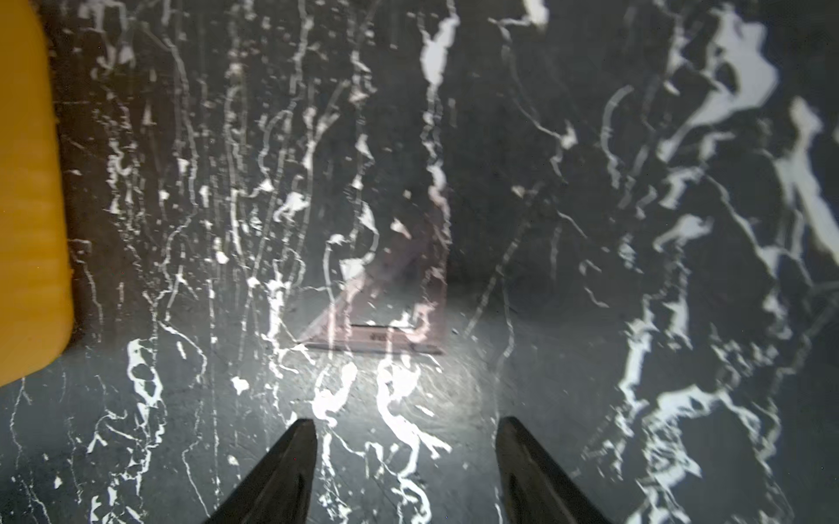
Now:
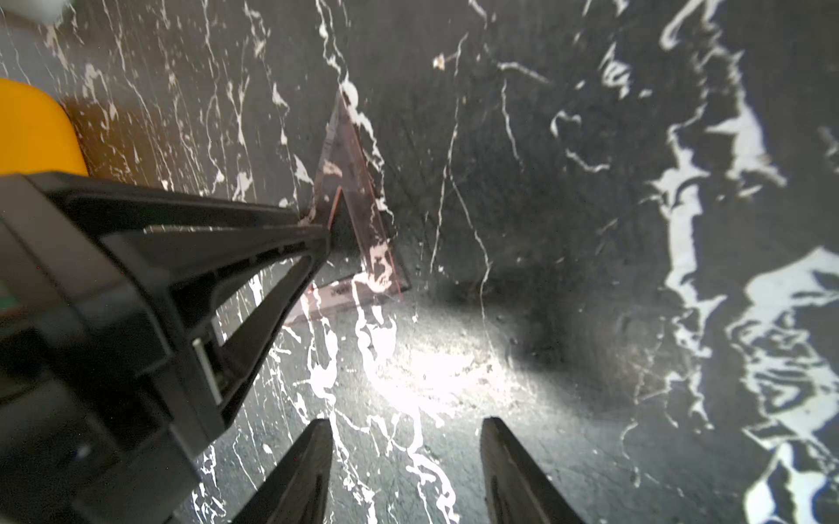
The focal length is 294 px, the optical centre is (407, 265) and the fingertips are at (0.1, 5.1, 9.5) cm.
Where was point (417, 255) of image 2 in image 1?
[457, 322]
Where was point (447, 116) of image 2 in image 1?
[512, 229]
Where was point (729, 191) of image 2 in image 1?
[664, 341]
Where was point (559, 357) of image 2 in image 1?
[542, 420]
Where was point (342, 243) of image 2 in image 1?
[389, 291]
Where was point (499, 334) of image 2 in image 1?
[504, 396]
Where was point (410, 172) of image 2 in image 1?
[471, 258]
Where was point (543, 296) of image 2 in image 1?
[544, 377]
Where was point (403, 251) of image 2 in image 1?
[445, 315]
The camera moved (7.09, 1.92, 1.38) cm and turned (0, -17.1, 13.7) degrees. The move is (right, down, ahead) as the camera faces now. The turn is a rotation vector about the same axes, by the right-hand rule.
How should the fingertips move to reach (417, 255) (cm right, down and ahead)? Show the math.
In image 1: (457, 322)
Lens distortion: small
Corrected for the turn = (457, 322) rotated by (0, 17.1, -13.7) degrees = (569, 302)
Shift in x = 569 − 417 = 152 px
Pixels from centre = 569 − 407 = 162 px
Depth = (focal length × move right − pixels from centre × move ahead) ÷ shift = (294 × 7.09 − 162 × 1.38) ÷ 152 = (2084.46 − 223.56) ÷ 152 = 1860.9 ÷ 152 = 12.2 cm
Right of the camera = (x − centre x) × depth ÷ focal length = (417 − 407) × 12.2 ÷ 294 = 0.4 cm
Down from the camera = (y − centre y) × depth ÷ focal length = (255 − 265) × 12.2 ÷ 294 = -0.4 cm
From the fingertips = (right, down, depth) − fingertips = (0.4, -0.4, 12.2) − (0.1, 5.1, 9.5) = (0.3, -5.5, 2.7) cm
Would the fingertips close on that exact spot? no
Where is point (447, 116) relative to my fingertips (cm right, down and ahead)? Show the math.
In image 1: (512, 229)
Lens distortion: small
Corrected for the turn = (512, 229) rotated by (0, 17.1, -13.7) degrees = (611, 183)
Shift in x = 611 − 447 = 164 px
Pixels from centre = 611 − 407 = 204 px
Depth = (focal length × move right − pixels from centre × move ahead) ÷ shift = (294 × 7.09 − 204 × 1.38) ÷ 164 = (2084.46 − 281.52) ÷ 164 = 1802.94 ÷ 164 = 11.0 cm
Right of the camera ≈ 1.5 cm
Down from the camera ≈ -5.2 cm
From the fingertips = (right, down, depth) − fingertips = (1.5, -5.2, 11.0) − (0.1, 5.1, 9.5) = (1.4, -10.3, 1.5) cm
Would the fingertips close on that exact spot? no
